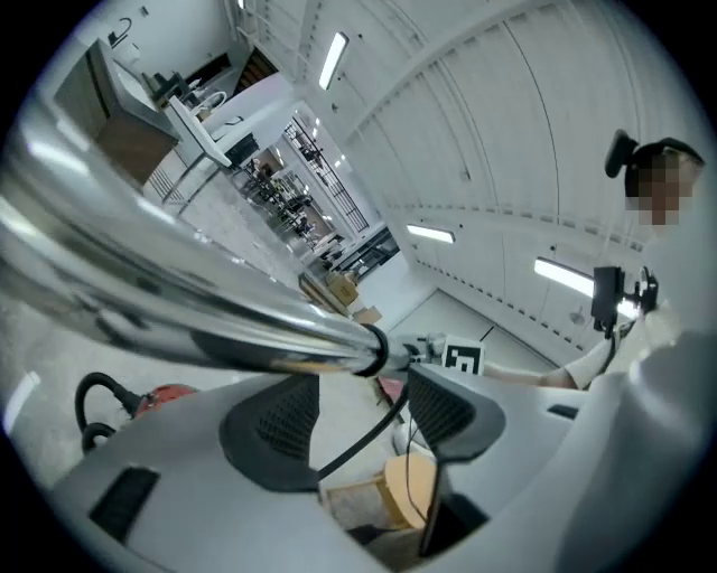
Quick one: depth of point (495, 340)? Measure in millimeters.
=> 2562 millimeters.
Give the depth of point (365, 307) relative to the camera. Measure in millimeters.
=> 5044 millimeters.
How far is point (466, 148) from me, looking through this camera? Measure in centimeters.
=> 139.0 centimeters.
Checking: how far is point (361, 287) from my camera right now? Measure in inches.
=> 232.4 inches.
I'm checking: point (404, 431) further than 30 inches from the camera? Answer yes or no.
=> Yes.
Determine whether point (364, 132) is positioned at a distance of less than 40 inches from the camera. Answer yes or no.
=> No.
